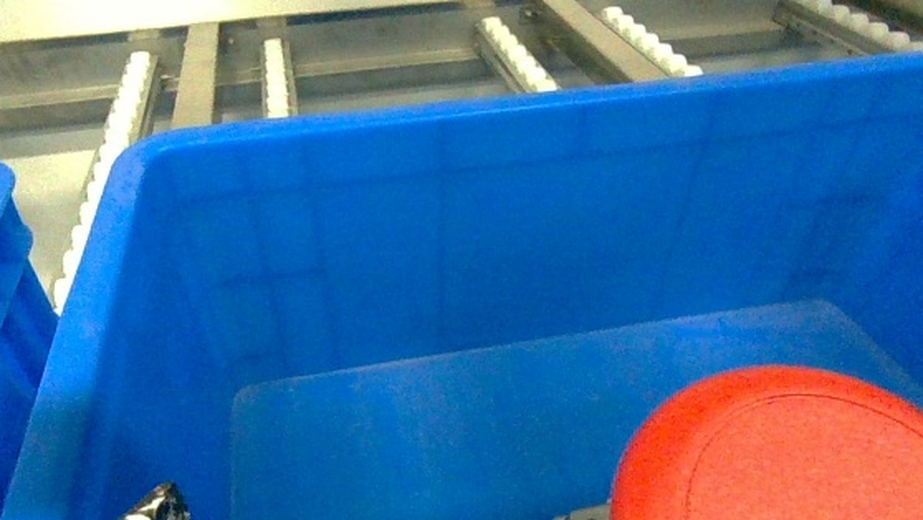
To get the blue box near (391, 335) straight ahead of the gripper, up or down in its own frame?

down

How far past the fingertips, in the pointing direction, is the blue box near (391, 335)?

26.9 centimeters

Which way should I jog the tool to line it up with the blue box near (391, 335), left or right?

left

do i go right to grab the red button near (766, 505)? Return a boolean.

true

